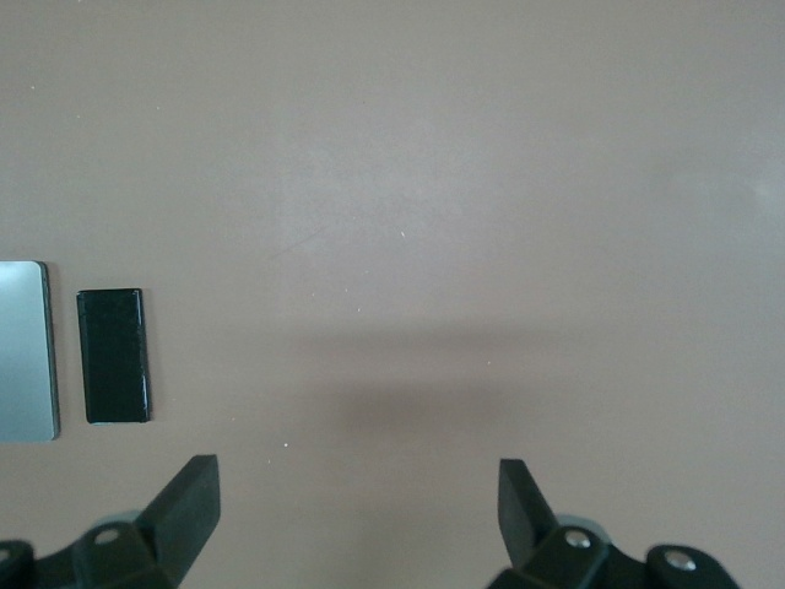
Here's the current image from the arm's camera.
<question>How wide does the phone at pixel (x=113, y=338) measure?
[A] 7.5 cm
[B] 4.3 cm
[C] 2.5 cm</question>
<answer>A</answer>
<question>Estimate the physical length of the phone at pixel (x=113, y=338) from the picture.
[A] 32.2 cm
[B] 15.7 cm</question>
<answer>B</answer>
